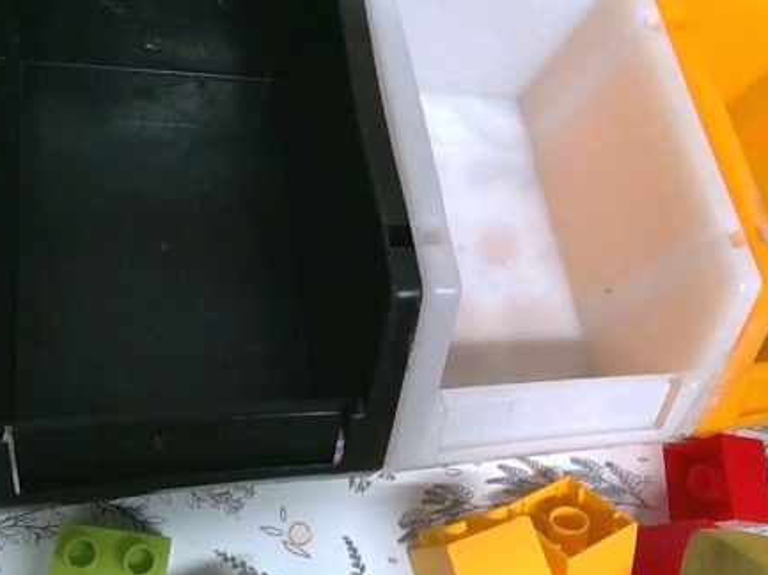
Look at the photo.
> To move the black bin located at (169,277) toward the frame edge it is already nearest, should the wrist yaw right or left?
right
> If the white bin located at (591,275) were pushed sideways toward the image's middle, would it go left or right?
left
